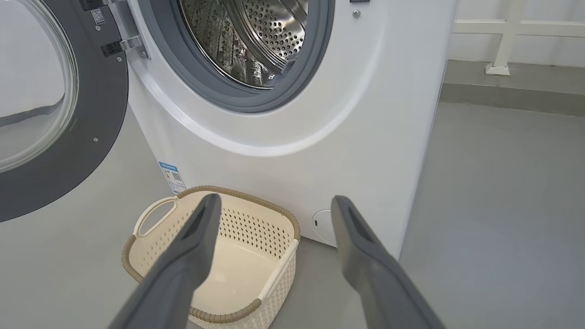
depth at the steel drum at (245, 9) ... 67.7 cm
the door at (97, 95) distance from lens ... 43.2 cm
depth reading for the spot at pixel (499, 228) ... 59.1 cm
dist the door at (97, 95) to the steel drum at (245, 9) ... 42.1 cm
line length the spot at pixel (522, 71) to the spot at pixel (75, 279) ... 142.9 cm
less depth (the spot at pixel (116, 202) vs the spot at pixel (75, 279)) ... the spot at pixel (75, 279)
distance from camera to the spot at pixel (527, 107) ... 91.8 cm
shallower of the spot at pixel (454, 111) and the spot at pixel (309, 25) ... the spot at pixel (309, 25)
